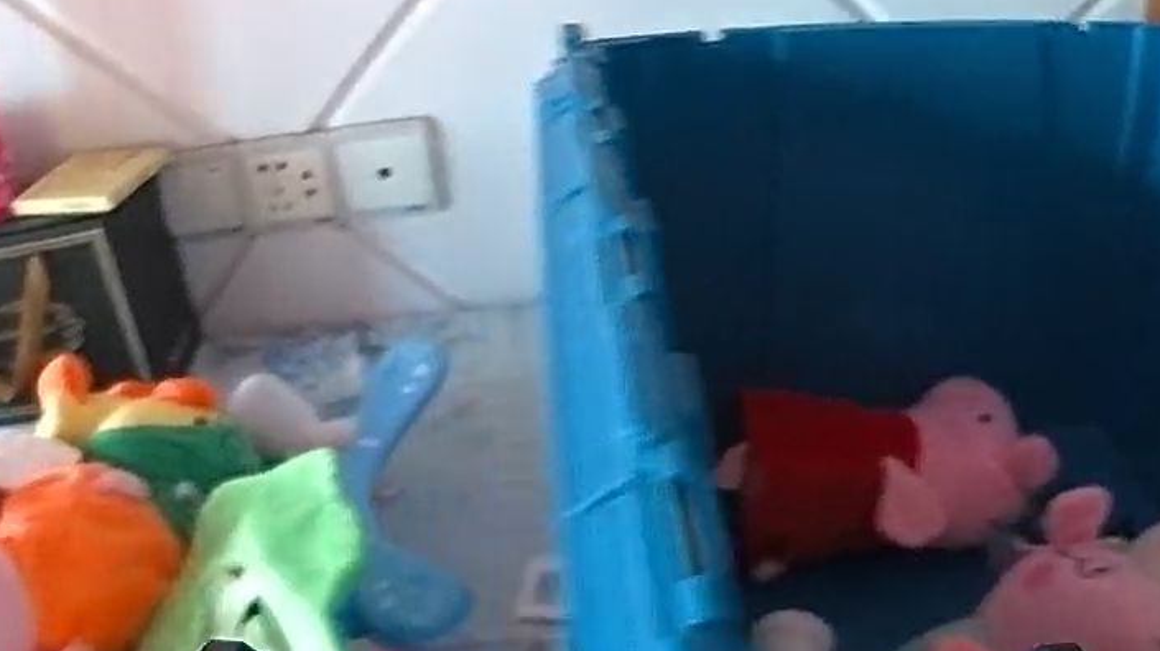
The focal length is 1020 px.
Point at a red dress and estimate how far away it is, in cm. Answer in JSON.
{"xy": [815, 454], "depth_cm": 55.4}
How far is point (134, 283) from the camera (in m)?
0.735
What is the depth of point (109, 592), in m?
0.476
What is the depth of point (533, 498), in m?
0.669
